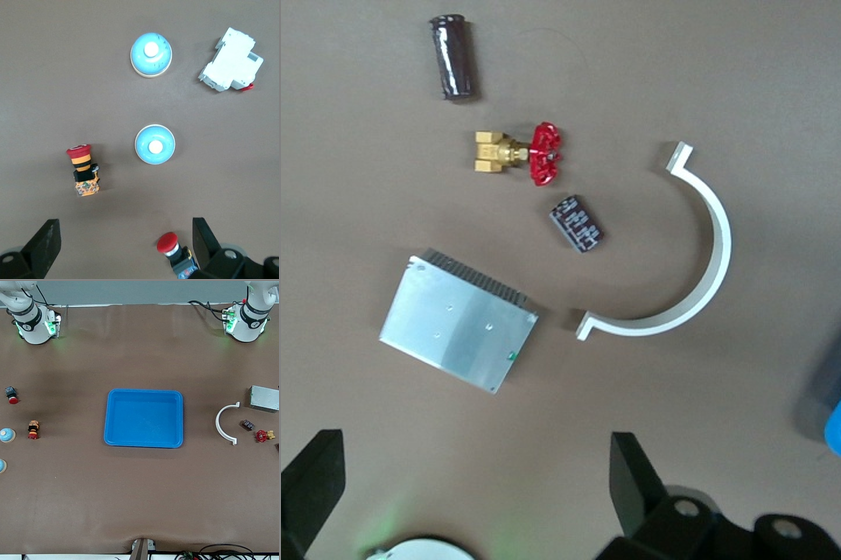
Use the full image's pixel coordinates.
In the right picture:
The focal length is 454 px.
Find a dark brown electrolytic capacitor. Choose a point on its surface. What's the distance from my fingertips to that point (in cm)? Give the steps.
Where the fingertips would meet: at (476, 456), depth ≈ 16.4 cm
Dark brown electrolytic capacitor: at (455, 56), depth ≈ 37.0 cm
Ahead = object depth - fingertip depth = 37.0 - 16.4 = 20.6 cm
Right of the fingertips ≈ -3.1 cm
Down from the fingertips ≈ -25.0 cm
Straight-line distance = √(ahead² + right² + down²) = √(20.6² + (-3.1)² + (-25.0)²) = 32.5 cm
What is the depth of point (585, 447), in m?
0.511
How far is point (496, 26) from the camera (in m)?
0.378
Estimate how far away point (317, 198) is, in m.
0.448
